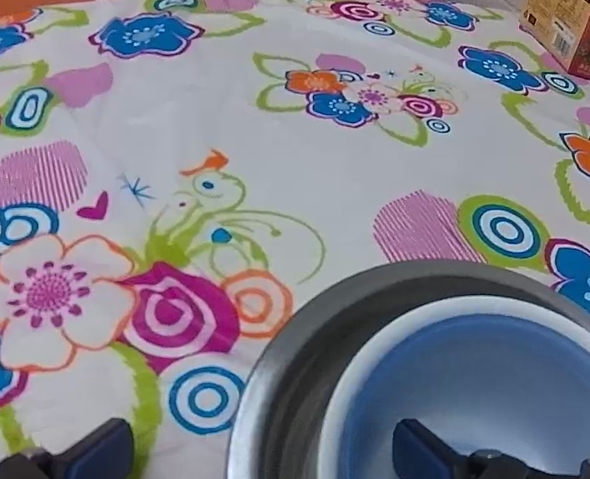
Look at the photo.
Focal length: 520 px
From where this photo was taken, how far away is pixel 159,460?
Around 0.154 metres.

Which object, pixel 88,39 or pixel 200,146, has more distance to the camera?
Pixel 88,39.

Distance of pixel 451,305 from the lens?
Around 0.149 metres.

